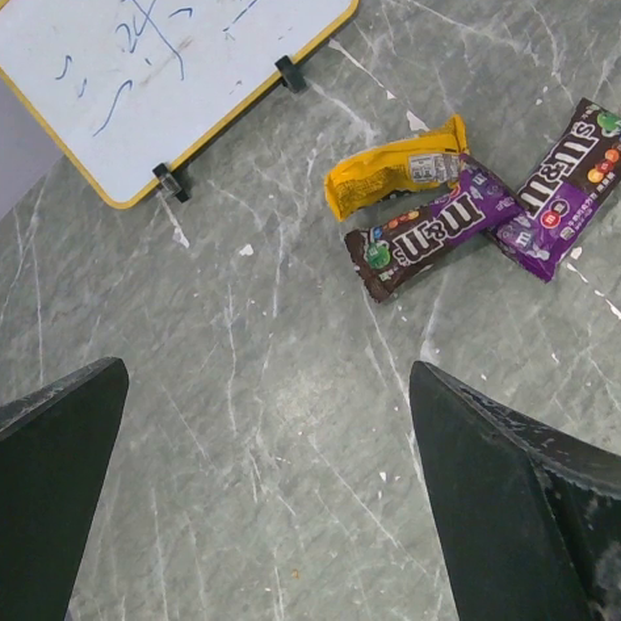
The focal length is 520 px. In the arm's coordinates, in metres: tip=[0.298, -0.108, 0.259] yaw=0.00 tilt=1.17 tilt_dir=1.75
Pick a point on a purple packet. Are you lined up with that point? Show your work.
Purple packet: at (598, 149)
Spot straight below the gripper: (429, 418)
Gap right in the image ~ 0.125 m
Gap up in the image ~ 0.167 m
Image right, in the arm's axes = (cos(yaw), sin(yaw)) = (cos(0.00), sin(0.00)) = (1.000, 0.000)
Image up, in the arm's axes = (-sin(yaw), cos(yaw)) = (0.000, 1.000)
Move = gap right * image right + gap up * image up = 0.125 * (1.000, 0.000) + 0.167 * (0.000, 1.000) = (0.125, 0.167) m
Goal = tip + move = (0.298, -0.108) + (0.125, 0.167) = (0.423, 0.059) m
Length of the move = sqrt(0.125**2 + 0.167**2) = 0.209 m
Lined up (within 0.02 m)? 0.209 >= 0.02, so no
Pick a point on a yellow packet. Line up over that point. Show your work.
Yellow packet: at (416, 164)
Spot straight below the gripper: (429, 418)
Gap right in the image ~ 0.010 m (measured parallel to the ground, though from here the point appears left of the landing spot)
Gap up in the image ~ 0.179 m
Image right, in the arm's axes = (cos(yaw), sin(yaw)) = (cos(0.00), sin(0.00)) = (1.000, 0.000)
Image up, in the arm's axes = (-sin(yaw), cos(yaw)) = (0.000, 1.000)
Move = gap right * image right + gap up * image up = 0.010 * (1.000, 0.000) + 0.179 * (0.000, 1.000) = (0.010, 0.179) m
Goal = tip + move = (0.298, -0.108) + (0.010, 0.179) = (0.308, 0.071) m
Length of the move = sqrt(0.010**2 + 0.179**2) = 0.179 m
Lined up before the move (within 0.02 m)? 0.179 >= 0.02, so no
